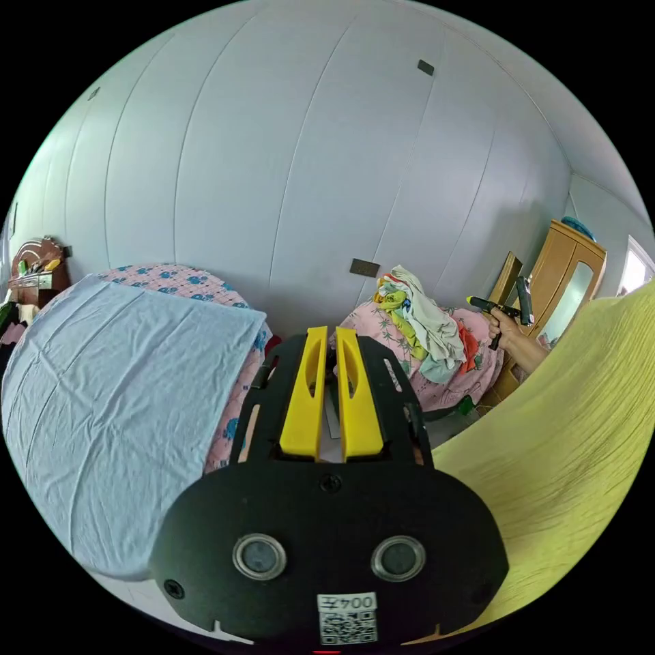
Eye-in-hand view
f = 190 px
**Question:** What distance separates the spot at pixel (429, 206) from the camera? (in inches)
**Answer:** 43.1 inches

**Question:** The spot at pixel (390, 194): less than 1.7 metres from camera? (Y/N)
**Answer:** Y

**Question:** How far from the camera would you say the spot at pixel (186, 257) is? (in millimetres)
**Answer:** 1051 millimetres

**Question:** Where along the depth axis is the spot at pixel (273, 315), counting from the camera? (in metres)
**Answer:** 1.466 metres

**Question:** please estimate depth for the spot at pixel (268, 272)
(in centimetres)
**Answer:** 124.9 centimetres

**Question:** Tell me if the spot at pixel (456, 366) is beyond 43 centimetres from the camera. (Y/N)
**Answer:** Y

